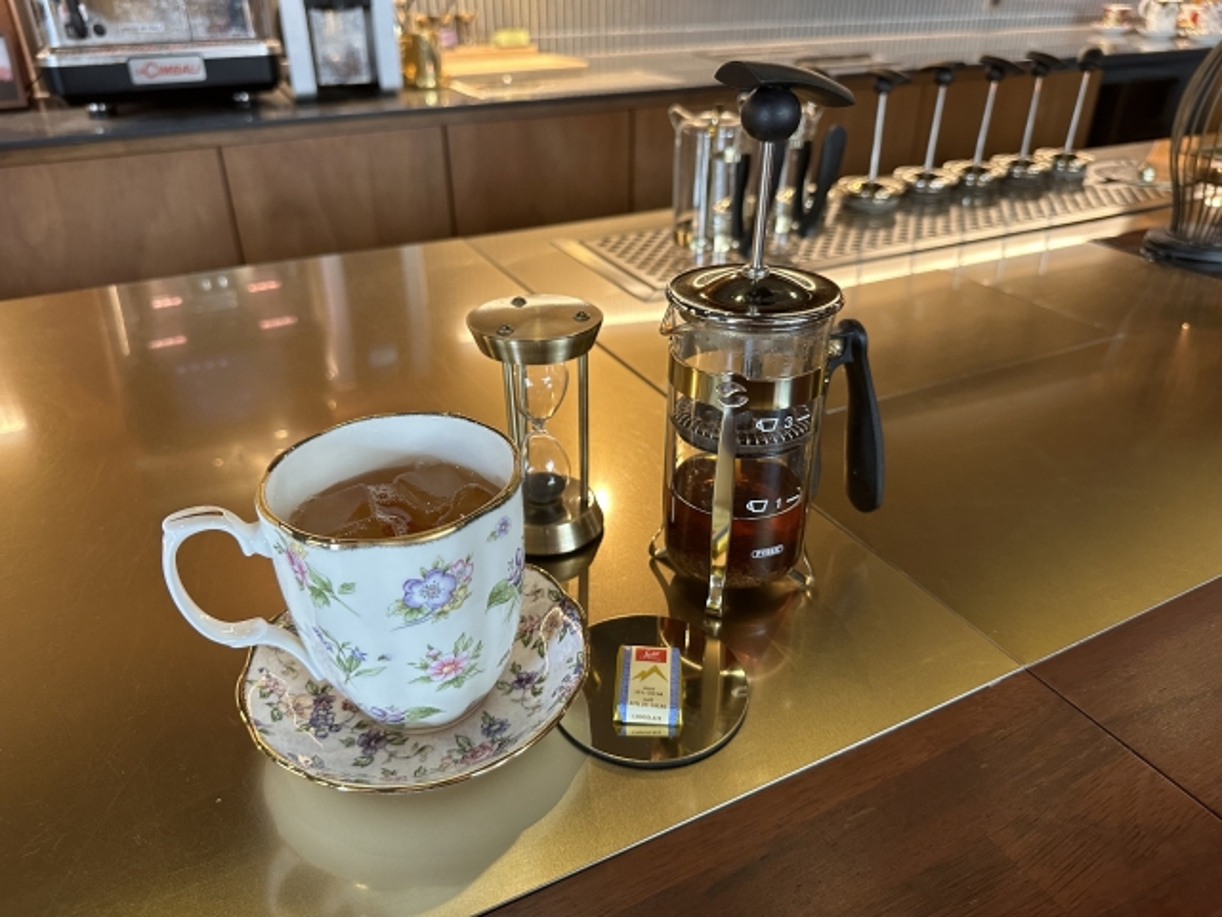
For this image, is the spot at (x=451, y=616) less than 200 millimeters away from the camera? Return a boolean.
false
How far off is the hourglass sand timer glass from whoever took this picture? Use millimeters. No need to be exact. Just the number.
599
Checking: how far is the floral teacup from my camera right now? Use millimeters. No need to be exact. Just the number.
442
